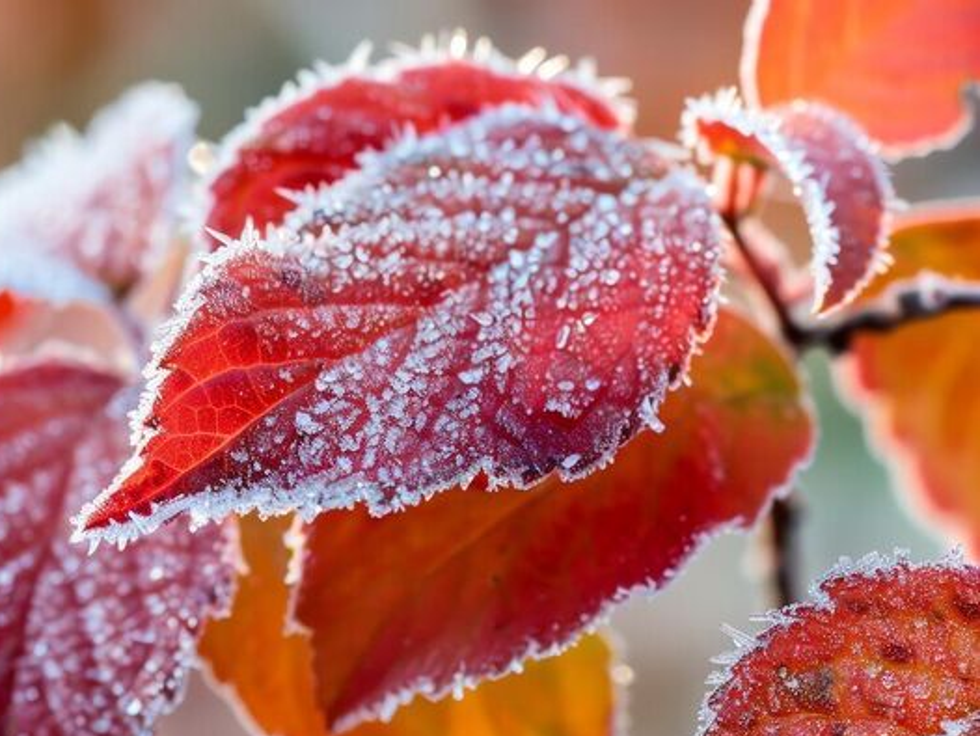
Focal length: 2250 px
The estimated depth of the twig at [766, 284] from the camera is 0.203 meters.
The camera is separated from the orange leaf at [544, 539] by 0.174 meters.
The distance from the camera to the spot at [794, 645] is 0.161 meters.
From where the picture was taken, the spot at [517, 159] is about 0.175 meters away.
